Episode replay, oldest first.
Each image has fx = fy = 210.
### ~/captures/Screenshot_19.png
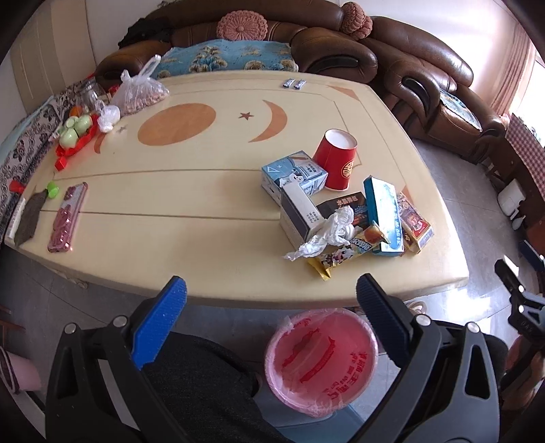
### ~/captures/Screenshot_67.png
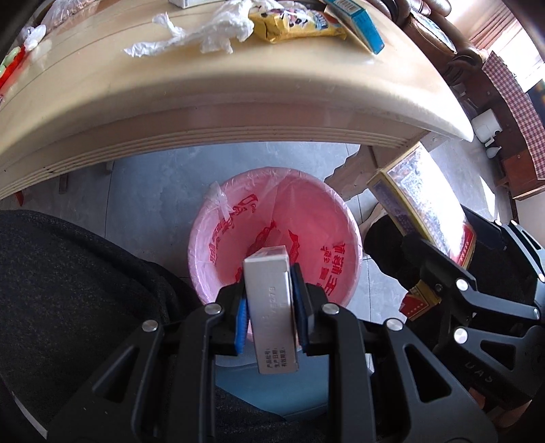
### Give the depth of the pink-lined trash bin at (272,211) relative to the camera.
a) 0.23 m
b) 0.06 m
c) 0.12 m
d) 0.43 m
d) 0.43 m

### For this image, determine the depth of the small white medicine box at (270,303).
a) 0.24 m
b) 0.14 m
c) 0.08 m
c) 0.08 m

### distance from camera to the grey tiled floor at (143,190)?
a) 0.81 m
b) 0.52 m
b) 0.52 m

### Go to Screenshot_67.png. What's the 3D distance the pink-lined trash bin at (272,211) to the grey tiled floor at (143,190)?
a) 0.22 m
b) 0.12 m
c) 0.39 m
c) 0.39 m

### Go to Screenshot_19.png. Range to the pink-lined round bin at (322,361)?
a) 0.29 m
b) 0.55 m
b) 0.55 m

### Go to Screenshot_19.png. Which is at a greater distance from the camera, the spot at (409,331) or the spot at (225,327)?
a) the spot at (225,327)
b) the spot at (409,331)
a) the spot at (225,327)

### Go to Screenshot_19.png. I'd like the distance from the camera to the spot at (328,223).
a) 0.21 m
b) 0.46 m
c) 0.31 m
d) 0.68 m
a) 0.21 m

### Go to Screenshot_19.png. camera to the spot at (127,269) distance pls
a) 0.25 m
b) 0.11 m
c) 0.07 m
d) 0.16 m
a) 0.25 m

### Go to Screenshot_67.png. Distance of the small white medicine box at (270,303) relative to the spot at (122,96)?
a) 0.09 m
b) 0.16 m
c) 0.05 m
b) 0.16 m

